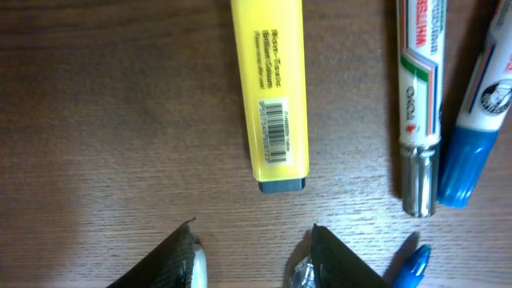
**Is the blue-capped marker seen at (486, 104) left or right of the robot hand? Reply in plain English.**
To bring the tool in line with the blue-capped marker seen at (486, 104), nudge it right.

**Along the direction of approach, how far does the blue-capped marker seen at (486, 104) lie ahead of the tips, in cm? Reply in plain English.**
The forward distance from the fingertips along the tool axis to the blue-capped marker seen at (486, 104) is 2.9 cm.

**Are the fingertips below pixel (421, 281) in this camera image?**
No.

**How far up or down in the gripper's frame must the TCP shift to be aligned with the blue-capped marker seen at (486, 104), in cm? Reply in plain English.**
The up/down offset of the blue-capped marker seen at (486, 104) from the tool axis, in gripper coordinates, is 4.2 cm up.

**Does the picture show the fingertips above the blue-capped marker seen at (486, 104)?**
No.

